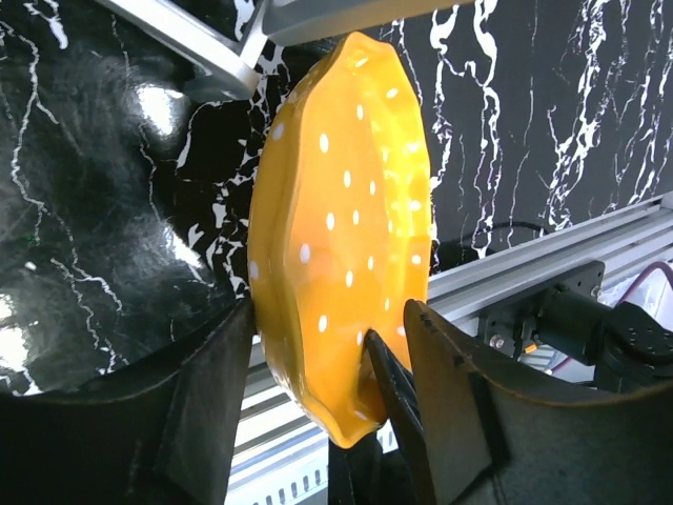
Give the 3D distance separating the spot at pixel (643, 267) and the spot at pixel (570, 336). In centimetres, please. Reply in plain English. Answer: Close to 26.1 cm.
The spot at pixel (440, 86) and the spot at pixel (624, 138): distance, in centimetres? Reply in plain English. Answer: The distance is about 27.1 cm.
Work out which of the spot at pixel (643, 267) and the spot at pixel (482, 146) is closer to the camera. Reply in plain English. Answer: The spot at pixel (482, 146) is in front.
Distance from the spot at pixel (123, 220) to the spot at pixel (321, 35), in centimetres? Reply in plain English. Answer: It's about 14.1 cm.
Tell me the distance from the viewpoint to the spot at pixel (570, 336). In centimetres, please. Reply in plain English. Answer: That's 39.4 cm.
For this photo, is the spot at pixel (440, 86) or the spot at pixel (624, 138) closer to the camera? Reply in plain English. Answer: The spot at pixel (440, 86) is closer.
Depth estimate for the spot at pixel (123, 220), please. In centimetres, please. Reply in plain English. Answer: Estimated at 20.9 cm.
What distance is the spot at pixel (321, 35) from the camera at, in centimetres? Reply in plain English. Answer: Looks like 13.0 cm.
